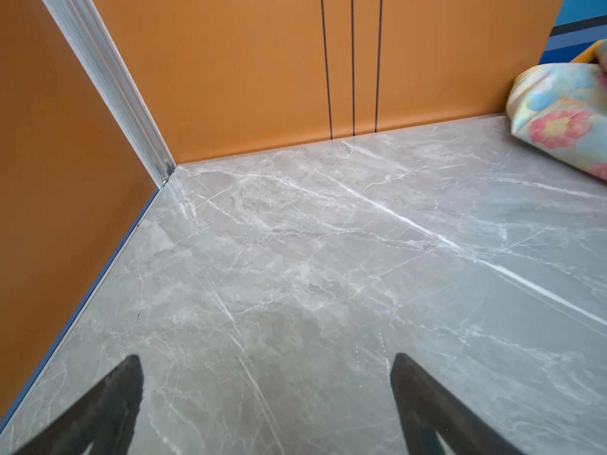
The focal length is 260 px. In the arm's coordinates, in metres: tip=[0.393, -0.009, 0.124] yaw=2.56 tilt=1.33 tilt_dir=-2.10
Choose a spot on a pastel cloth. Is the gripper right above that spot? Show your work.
Pastel cloth: pixel (571, 127)
Going straight down, the gripper lands at: (304, 441)
Gap right in the image ≈ 0.283 m
Gap up in the image ≈ 0.193 m
Image right, in the arm's axes = (cos(yaw), sin(yaw)) = (cos(2.56), sin(2.56)) = (-0.836, 0.549)
Image up, in the arm's axes = (-sin(yaw), cos(yaw)) = (-0.549, -0.836)
Move = gap right · image right + gap up · image up = 0.283 · (-0.836, 0.549) + 0.193 · (-0.549, -0.836) = (-0.343, -0.006) m
Goal = tip + move = (0.393, -0.009) + (-0.343, -0.006) = (0.050, -0.015) m
Length of the move = √((-0.343)² + (-0.006)²) = 0.343 m
Lined up (within 0.02 m)? 0.343 ≥ 0.02, so no
